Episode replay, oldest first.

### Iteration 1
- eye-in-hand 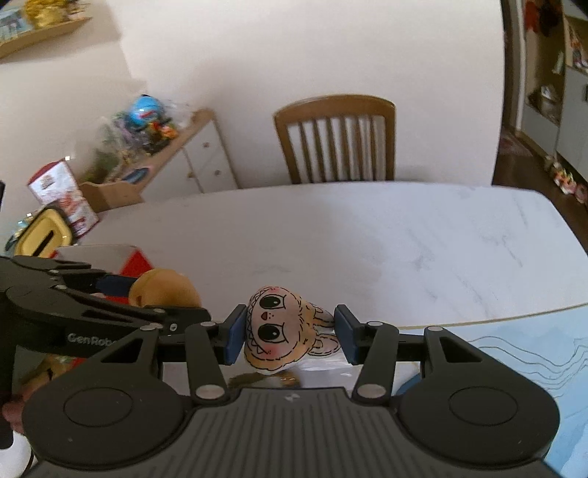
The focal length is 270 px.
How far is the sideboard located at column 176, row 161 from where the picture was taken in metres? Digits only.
0.843

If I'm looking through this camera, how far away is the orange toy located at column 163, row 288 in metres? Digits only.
0.169


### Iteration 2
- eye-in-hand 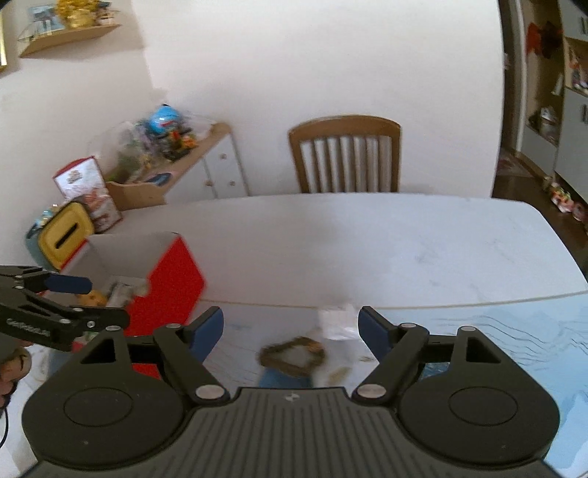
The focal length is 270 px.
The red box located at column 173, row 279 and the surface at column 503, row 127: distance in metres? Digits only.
3.234

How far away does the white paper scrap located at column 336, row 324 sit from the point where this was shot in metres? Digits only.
0.335

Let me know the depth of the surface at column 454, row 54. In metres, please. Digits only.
0.769

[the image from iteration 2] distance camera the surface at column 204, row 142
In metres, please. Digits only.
1.066

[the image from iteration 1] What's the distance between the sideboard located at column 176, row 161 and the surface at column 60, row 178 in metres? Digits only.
0.407

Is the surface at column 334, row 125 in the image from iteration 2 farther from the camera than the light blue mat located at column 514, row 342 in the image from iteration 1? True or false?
true

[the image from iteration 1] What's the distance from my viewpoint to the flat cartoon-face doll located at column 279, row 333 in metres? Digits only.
0.124

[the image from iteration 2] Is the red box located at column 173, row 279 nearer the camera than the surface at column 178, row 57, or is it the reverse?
red box located at column 173, row 279

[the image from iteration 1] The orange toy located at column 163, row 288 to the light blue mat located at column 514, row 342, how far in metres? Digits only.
0.359

